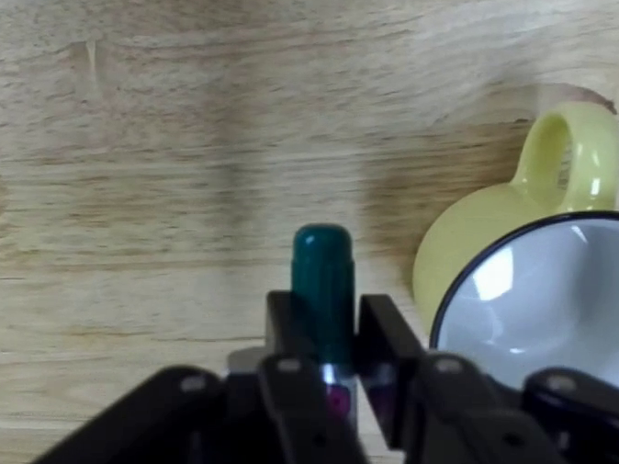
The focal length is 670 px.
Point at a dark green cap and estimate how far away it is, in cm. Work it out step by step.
Pixel: (323, 284)
Endpoints: (322, 223), (322, 363)
Span in pixels = 363 − 223 = 140 px
True span ≈ 3.6 cm
Depth = focal length × true span / span in pixels = 670 × 3.6 / 140 = 17.2 cm
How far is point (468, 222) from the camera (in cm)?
26.3
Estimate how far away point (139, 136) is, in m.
0.315
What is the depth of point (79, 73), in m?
0.311
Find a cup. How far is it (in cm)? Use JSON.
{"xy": [470, 233], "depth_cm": 25.1}
